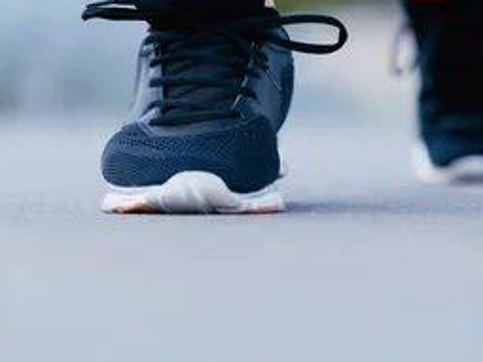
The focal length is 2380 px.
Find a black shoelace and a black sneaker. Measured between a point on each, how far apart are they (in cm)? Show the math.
Black shoelace: at (209, 55), depth ≈ 140.0 cm
Black sneaker: at (205, 97), depth ≈ 139.3 cm
Offset in the image plane ≈ 2.4 cm
Depth offset = 140.0 − 139.3 = 0.7 cm
Straight-line distance = √(offset in the image plane² + depth offset²) = √(2.4² + 0.7²) = 2.5 cm
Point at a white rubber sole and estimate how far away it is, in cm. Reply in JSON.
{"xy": [194, 198], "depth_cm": 134.4}
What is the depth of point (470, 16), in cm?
187.3
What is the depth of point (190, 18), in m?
1.416
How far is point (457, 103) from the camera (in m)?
1.866
